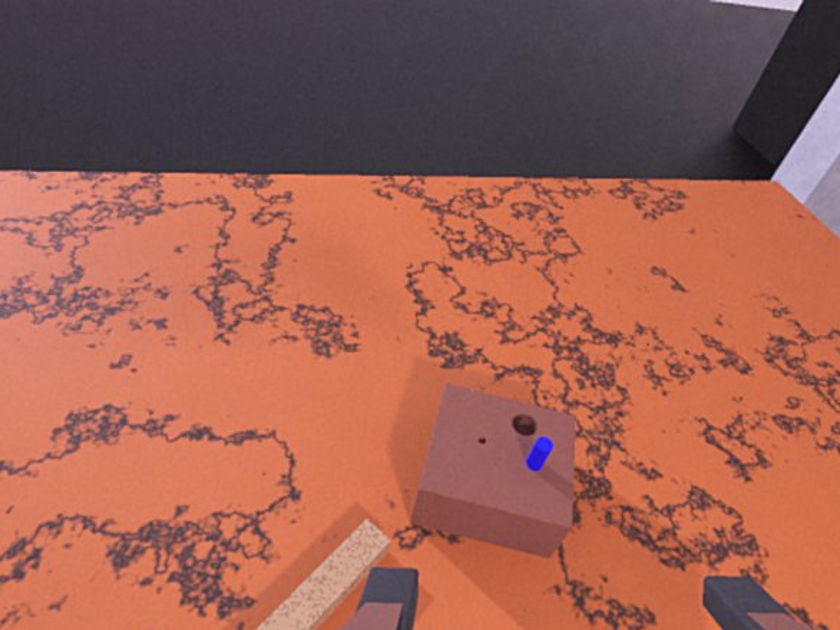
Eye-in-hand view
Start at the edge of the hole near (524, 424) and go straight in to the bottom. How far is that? ~12 mm.
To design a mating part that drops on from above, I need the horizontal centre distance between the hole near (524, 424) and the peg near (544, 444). ~24 mm.
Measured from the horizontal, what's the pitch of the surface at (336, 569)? ~0°.
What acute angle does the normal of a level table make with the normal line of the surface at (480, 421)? ~0°.
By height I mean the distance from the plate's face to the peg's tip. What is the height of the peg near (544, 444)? ~19 mm.
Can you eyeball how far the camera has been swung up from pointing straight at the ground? ~46°.
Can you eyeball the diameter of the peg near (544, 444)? ~8 mm.
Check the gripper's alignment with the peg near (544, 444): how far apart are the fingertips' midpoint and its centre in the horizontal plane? ~113 mm.
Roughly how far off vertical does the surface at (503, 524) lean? ~0°.
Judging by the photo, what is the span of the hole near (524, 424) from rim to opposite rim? ~14 mm.
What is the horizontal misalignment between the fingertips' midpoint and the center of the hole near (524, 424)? ~135 mm.
